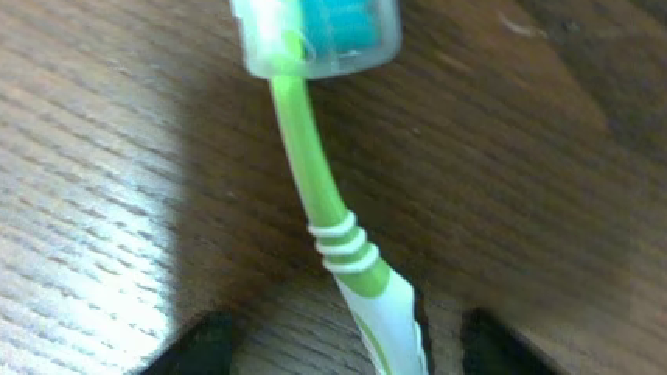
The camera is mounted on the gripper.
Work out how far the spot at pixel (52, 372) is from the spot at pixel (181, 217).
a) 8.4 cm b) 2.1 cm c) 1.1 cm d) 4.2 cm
d
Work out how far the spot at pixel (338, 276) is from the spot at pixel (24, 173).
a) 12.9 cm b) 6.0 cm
b
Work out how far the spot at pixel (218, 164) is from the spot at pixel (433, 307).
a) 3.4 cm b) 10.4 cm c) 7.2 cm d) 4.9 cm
d
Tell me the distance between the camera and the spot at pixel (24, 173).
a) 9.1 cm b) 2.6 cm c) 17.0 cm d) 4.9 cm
a
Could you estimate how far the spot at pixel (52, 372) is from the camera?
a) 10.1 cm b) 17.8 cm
a
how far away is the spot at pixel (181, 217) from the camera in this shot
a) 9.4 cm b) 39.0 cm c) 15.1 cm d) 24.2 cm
a
